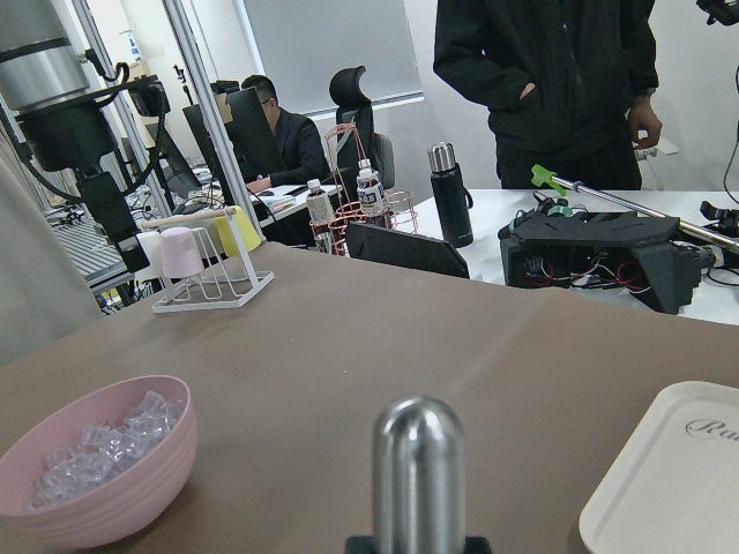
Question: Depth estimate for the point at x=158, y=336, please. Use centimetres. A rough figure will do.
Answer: 97 centimetres

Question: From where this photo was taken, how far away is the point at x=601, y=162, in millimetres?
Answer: 1475 millimetres

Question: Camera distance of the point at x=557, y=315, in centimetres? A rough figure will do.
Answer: 68 centimetres

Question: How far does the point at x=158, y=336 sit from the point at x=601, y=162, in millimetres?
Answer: 1215 millimetres

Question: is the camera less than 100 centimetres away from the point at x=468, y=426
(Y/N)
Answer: Y

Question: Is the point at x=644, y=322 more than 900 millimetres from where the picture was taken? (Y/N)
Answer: N

